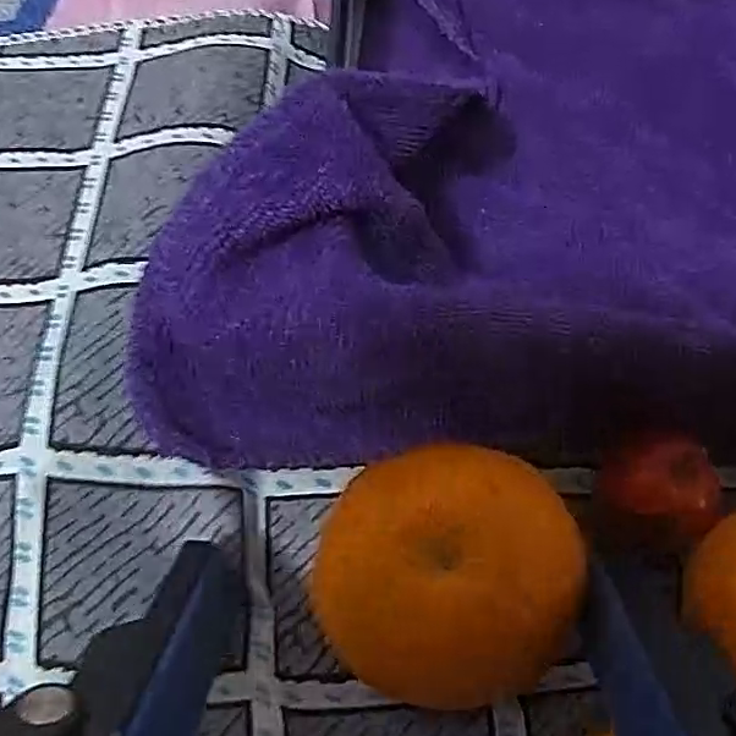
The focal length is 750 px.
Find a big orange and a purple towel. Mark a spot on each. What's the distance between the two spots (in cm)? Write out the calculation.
Big orange: at (449, 577), depth ≈ 9.9 cm
Purple towel: at (663, 204), depth ≈ 17.6 cm
Gap in the image plane ≈ 9.0 cm
Depth gap = 17.6 - 9.9 = 7.7 cm
Straight-line distance = √(gap in the image plane² + depth gap²) = √(9.0² + 7.7²) = 11.8 cm
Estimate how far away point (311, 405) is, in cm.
11.9
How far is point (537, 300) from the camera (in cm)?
11.5
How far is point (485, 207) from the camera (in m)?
0.163
